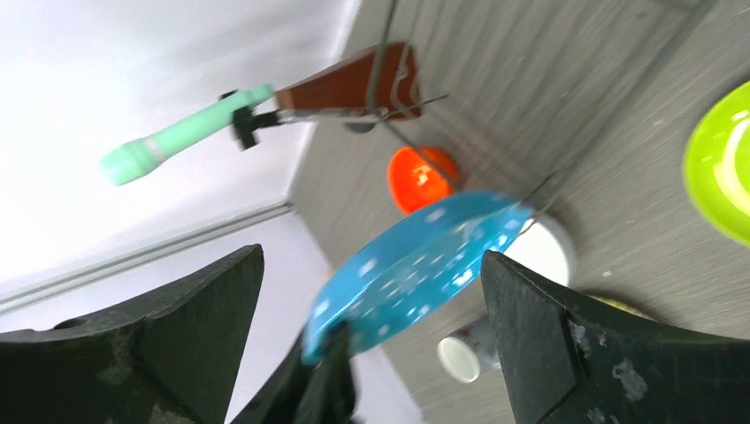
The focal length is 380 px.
[request] Which answer, right or left, is the mistaken side of the gripper where the small grey-white mug at column 467, row 352 sits in the camera view?
a. right
b. left
[reply] b
[request] Suppose the lime-green plate at column 717, row 155 gets flicked horizontally so it crosses the whole picture before leaving. Does it go right or left?
a. right
b. left
[reply] b
